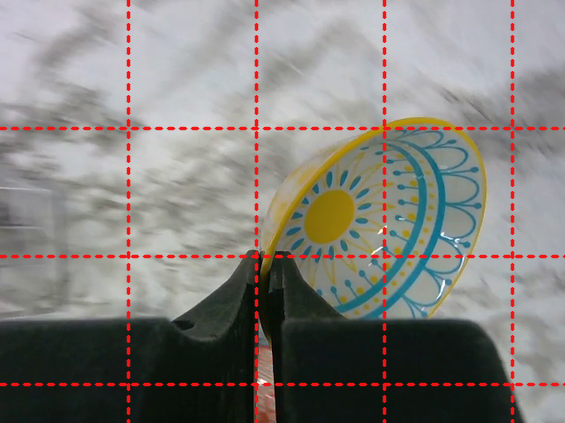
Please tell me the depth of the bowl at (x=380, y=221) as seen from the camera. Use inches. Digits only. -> 7.5
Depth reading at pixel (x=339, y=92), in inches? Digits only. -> 11.0
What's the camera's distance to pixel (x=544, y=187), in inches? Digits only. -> 10.2
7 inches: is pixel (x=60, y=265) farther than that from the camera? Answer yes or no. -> Yes
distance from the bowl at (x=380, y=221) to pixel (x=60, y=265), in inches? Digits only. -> 15.1
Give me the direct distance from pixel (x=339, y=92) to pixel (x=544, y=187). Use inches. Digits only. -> 6.7
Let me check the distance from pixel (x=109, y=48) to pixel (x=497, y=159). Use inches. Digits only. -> 13.7
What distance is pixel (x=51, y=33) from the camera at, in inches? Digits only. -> 13.1
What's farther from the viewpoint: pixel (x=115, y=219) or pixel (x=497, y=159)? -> pixel (x=115, y=219)
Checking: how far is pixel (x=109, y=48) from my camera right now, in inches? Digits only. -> 12.6
